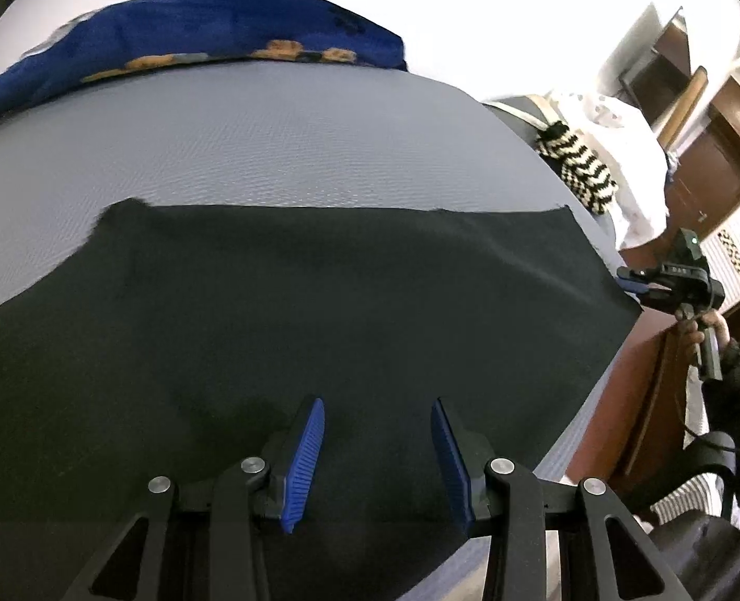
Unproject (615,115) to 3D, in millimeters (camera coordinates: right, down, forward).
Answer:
(915, -723, 791)

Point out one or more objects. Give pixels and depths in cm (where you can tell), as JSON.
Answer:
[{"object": "white cloth", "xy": [630, 139]}, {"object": "black-and-cream zigzag cloth", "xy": [583, 165], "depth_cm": 66.8}, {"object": "grey mesh mattress", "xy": [269, 139]}]

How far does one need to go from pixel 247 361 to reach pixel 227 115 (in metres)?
0.244

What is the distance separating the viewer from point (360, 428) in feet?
0.449

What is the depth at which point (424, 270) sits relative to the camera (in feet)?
0.685

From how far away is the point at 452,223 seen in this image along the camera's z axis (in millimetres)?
256

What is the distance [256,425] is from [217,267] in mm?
84

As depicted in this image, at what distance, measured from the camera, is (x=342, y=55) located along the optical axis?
0.402 m

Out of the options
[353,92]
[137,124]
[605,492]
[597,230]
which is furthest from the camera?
[597,230]

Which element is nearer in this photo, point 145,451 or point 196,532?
point 196,532

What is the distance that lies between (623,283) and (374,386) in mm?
423

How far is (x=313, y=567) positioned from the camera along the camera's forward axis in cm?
9.3

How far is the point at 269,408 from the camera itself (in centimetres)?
12.8

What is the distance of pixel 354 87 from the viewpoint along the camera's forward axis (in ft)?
1.230

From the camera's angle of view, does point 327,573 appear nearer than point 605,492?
No

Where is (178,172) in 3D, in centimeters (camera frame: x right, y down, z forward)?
(-13.7, -9.3, 18.7)

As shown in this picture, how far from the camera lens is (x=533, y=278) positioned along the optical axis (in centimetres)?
25.8

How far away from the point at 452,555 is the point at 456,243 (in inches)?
8.27
